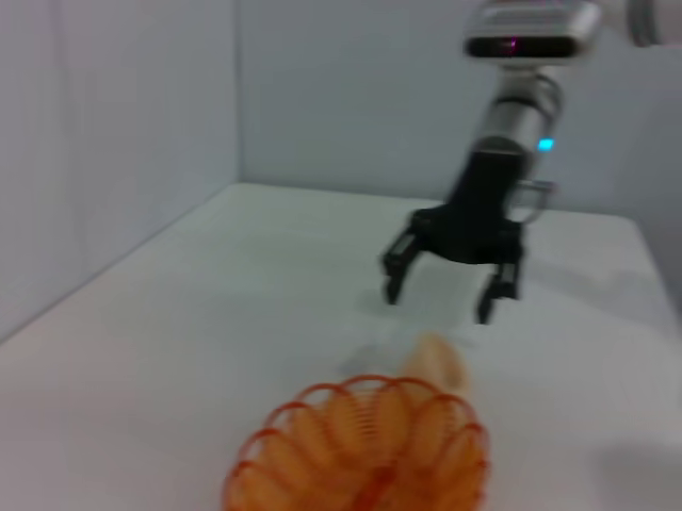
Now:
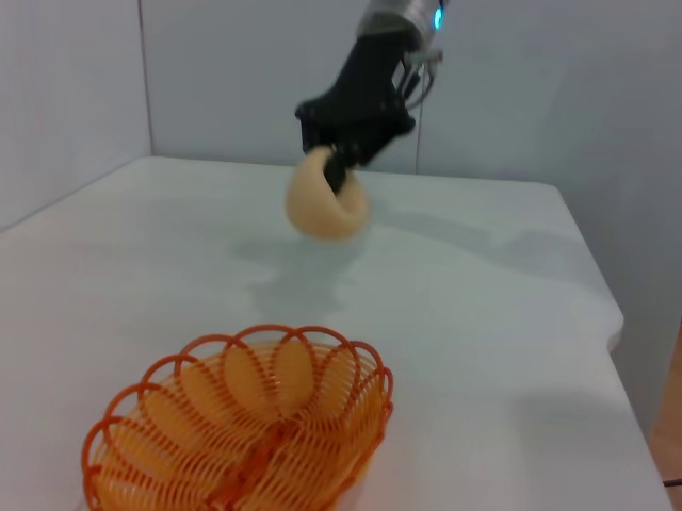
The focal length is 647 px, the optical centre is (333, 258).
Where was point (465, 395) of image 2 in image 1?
[548, 448]
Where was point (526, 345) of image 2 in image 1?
[607, 398]
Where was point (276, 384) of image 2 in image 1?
[375, 430]
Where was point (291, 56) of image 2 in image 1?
[377, 92]
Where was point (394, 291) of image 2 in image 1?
[477, 334]
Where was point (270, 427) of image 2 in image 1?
[371, 471]
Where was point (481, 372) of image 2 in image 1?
[563, 424]
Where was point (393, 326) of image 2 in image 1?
[478, 372]
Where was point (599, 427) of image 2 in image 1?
[676, 487]
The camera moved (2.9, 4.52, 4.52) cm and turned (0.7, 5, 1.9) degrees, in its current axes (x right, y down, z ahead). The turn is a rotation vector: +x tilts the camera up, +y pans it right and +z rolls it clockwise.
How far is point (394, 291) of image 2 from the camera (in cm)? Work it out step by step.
Match in image 1: (477, 334)
Lens distortion: small
With the camera's turn undone = (477, 334) rotated by (-0.7, -5, -1.9) degrees = (421, 337)
Disparity in y = 337 - 291 = 46 px
Pixels from centre = 337 - 258 = 79 px
Depth = (focal length * move down - pixels from centre * move ahead) / disparity = (647 * 4.52 - 79 * 4.52) / 46 = (2924.44 - 357.08) / 46 = 2567.36 / 46 = 55.8 cm
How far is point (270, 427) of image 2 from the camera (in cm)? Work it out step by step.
Match in image 1: (371, 471)
Lens distortion: small
With the camera's turn undone = (371, 471) rotated by (-0.7, -5, -1.9) degrees = (322, 479)
Disparity in x = 322 - 270 = 52 px
Pixels from centre = 322 - 333 = -11 px
Depth = (focal length * move right - pixels from centre * move ahead) / disparity = (647 * 2.9 - (-11) * 4.52) / 52 = (1876.3 - (-49.72)) / 52 = 1926.02 / 52 = 37.0 cm
